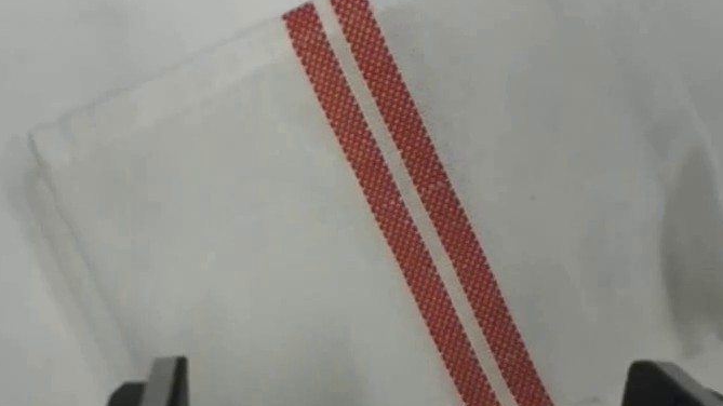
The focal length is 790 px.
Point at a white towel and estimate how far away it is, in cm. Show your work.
Pixel: (393, 212)
Opposite edges: (103, 362), (685, 95)
Apparent size = sqrt((685 - 103)**2 + (362 - 95)**2) = 640 px
Physical size ~ 21.2 cm
Distance = focal length * physical size / apparent size = 790 * 21.2 / 640 = 26.2 cm
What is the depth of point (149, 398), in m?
0.141
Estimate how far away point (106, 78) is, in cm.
26.5
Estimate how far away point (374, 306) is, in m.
0.265
